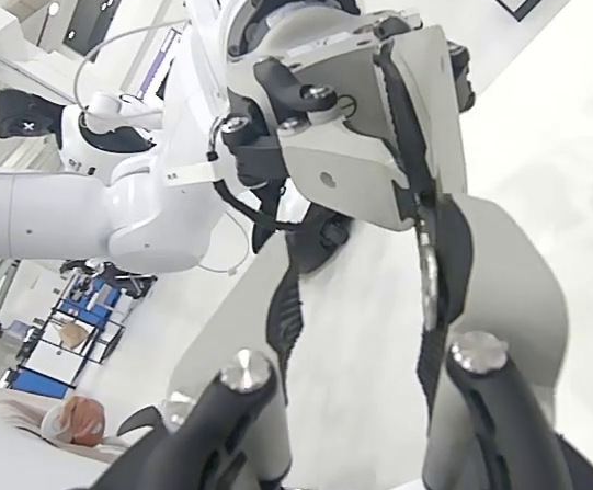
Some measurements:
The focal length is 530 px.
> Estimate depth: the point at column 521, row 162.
17.3 inches
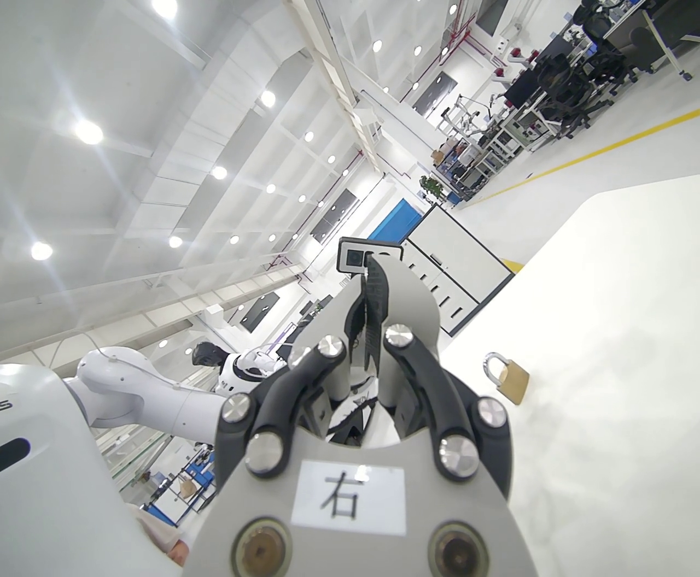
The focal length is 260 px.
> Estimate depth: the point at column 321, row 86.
182.9 inches
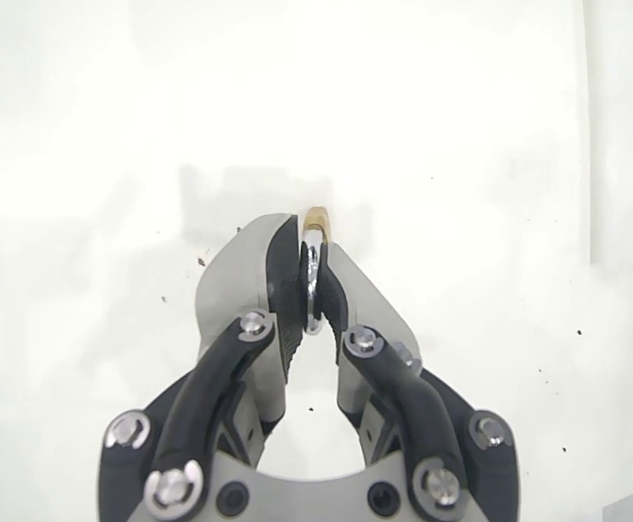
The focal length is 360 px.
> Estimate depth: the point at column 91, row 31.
5.4 inches
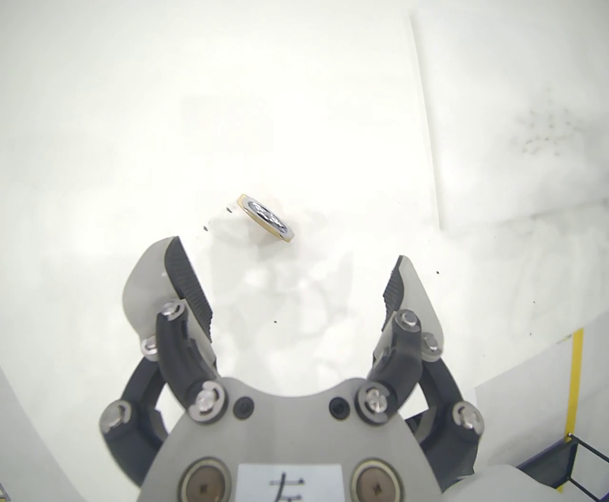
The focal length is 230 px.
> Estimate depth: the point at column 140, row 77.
6.1 inches
